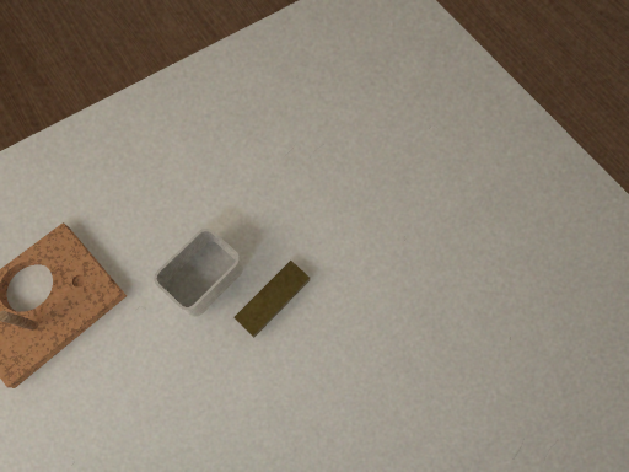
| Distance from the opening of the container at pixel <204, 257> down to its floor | 3 centimetres |
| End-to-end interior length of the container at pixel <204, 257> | 6 centimetres |
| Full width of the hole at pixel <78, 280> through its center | 1 centimetre |
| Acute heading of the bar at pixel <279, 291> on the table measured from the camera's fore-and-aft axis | 39 deg |
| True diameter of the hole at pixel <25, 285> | 5 centimetres |
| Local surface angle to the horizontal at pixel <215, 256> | 0 deg |
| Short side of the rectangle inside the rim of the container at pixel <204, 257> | 4 centimetres |
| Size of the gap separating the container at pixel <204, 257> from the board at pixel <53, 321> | 3 centimetres |
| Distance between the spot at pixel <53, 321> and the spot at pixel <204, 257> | 14 centimetres |
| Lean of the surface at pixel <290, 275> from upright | 90 deg |
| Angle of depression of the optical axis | 70 deg |
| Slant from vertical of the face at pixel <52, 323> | 90 deg |
